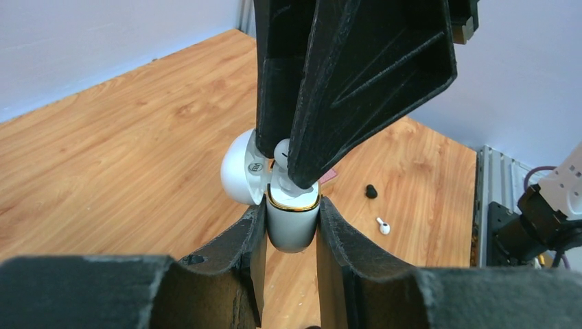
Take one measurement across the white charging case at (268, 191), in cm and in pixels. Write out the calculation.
True size: about 4.7 cm
Edges: (225, 155), (315, 230)
Size in the image = sqrt((315 - 225)^2 + (230 - 155)^2) = 117 px
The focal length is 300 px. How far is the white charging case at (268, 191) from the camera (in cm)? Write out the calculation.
Depth = focal length * true size / size in the image = 300 * 4.7 / 117 = 12.1 cm
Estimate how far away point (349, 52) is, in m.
0.102
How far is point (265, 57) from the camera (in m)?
0.125
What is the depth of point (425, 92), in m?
0.121
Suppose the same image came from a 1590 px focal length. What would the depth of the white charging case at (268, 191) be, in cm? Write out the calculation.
Depth = focal length * true size / size in the image = 1590 * 4.7 / 117 = 63.9 cm
